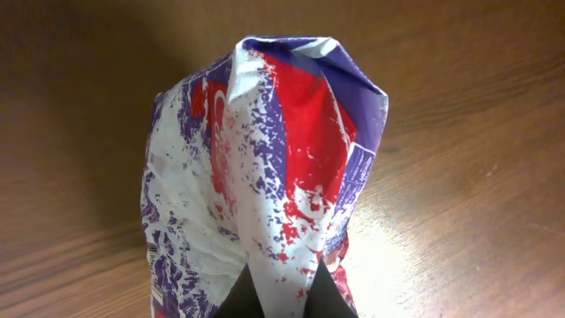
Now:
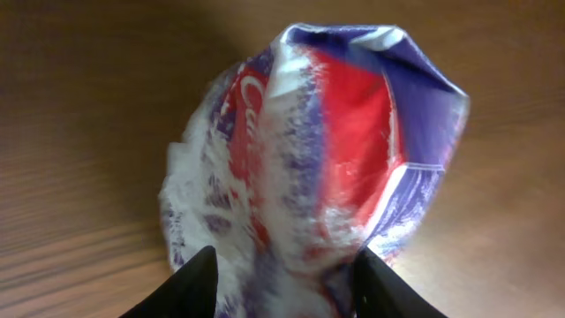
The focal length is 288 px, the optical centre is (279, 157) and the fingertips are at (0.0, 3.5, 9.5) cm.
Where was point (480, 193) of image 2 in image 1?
[433, 178]
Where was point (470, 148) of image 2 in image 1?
[420, 138]
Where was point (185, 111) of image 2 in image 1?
[147, 123]
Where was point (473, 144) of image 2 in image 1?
[422, 134]
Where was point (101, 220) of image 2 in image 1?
[79, 228]
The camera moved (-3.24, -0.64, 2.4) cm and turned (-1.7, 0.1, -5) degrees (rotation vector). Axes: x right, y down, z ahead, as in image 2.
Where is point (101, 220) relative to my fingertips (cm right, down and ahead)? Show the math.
Same point in image 1: (79, 228)
Lens distortion: small
Without the rotation = (79, 228) rotated by (1.7, -0.1, 5) degrees = (74, 202)
Disparity in x = 74 - 101 = -27 px
Pixels from centre = 74 - 279 = -205 px
Depth = (focal length * move right - pixels from centre * move ahead) / disparity = (288 * (-3.24) - (-205) * 2.4) / (-27) = (-933.12 - (-492)) / (-27) = -441.12 / (-27) = 16.3 cm
Right of the camera = (x - centre x) * depth / focal length = (101 - 279) * 16.3 / 288 = -10.1 cm
Down from the camera = (y - centre y) * depth / focal length = (220 - 157) * 16.3 / 288 = 3.6 cm
Offset = (right, down, depth) - fingertips = (-10.1, 3.6, 16.3) - (0.0, 3.5, 9.5) = (-10.1, 0.1, 6.8) cm
If I closed now, would that point be between the fingertips? no
